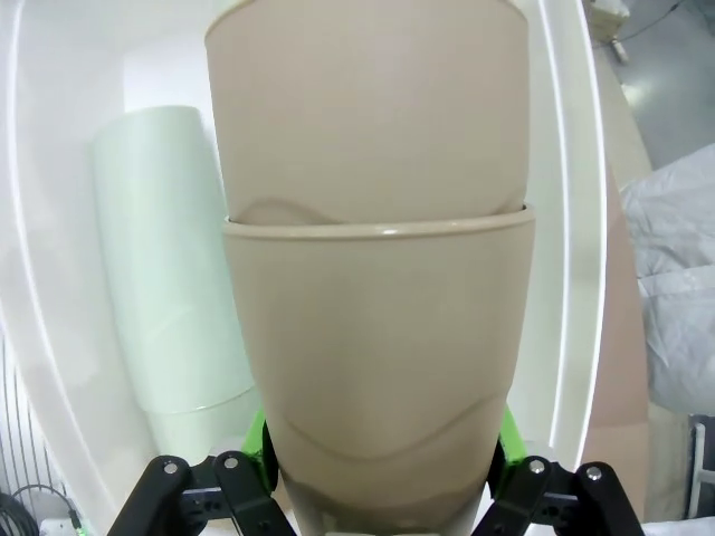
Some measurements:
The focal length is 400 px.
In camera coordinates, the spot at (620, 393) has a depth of 39.8 cm.
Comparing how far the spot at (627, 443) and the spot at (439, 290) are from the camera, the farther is the spot at (627, 443).
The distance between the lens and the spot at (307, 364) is 6.7 cm.
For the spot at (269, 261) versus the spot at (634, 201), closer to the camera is the spot at (269, 261).
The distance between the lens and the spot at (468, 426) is 7.5 cm.
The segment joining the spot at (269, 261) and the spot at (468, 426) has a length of 5.1 cm.
